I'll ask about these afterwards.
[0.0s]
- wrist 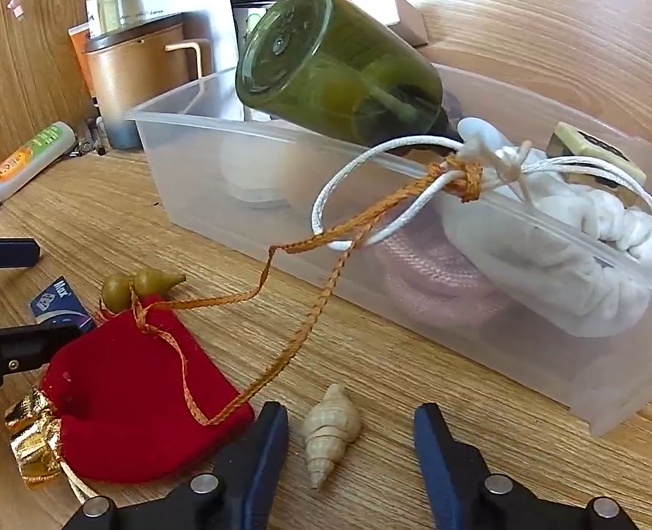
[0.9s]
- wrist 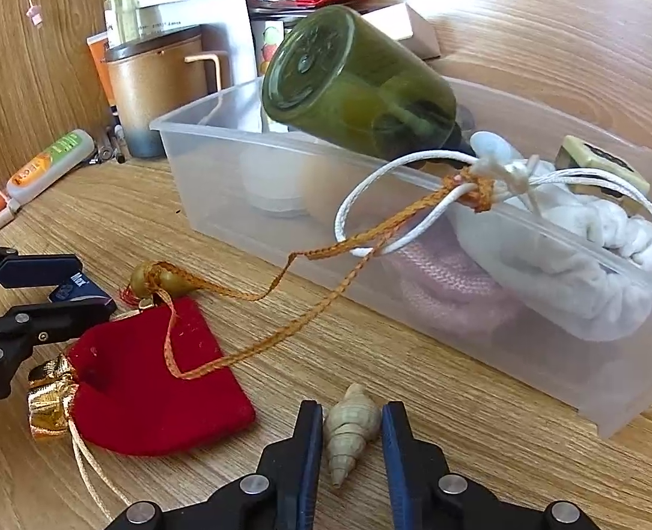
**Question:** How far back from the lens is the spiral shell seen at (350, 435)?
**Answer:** About 11 cm.

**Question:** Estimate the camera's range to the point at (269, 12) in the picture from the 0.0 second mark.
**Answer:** About 9 cm.

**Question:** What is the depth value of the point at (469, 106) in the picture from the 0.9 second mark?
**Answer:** About 22 cm.

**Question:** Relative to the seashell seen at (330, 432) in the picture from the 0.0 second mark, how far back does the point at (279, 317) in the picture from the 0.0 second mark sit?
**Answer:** About 5 cm.

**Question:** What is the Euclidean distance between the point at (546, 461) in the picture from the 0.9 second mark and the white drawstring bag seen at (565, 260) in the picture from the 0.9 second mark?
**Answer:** About 8 cm.

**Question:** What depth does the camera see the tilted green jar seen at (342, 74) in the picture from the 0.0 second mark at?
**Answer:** About 8 cm.

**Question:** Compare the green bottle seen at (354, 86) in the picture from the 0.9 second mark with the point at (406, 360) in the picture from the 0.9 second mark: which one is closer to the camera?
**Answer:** The green bottle seen at (354, 86) in the picture from the 0.9 second mark.

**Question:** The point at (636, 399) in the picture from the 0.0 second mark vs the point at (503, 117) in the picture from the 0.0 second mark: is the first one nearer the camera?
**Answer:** Yes.

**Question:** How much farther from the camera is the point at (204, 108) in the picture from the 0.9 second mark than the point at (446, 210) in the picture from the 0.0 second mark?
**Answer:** 9 cm.

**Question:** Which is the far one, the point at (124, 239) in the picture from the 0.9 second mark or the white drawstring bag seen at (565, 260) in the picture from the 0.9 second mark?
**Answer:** The point at (124, 239) in the picture from the 0.9 second mark.

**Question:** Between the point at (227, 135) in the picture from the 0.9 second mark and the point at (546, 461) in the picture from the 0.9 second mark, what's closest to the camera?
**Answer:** The point at (546, 461) in the picture from the 0.9 second mark.

